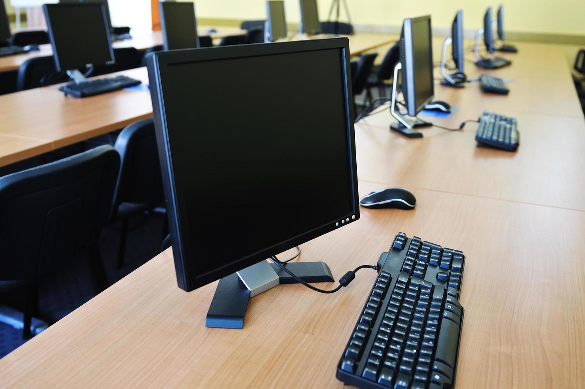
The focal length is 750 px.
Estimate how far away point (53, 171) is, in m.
1.525
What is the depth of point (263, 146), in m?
1.110
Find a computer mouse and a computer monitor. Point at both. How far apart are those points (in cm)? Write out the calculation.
Computer mouse: at (389, 199), depth ≈ 150.5 cm
Computer monitor: at (253, 155), depth ≈ 109.9 cm
Gap across the image ≈ 26.3 cm
Depth gap = 150.5 - 109.9 = 40.6 cm
Straight-line distance = √(gap across the image² + depth gap²) = √(26.3² + 40.6²) = 48.4 cm
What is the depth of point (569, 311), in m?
1.167
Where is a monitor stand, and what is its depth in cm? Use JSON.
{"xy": [255, 285], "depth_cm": 117.9}
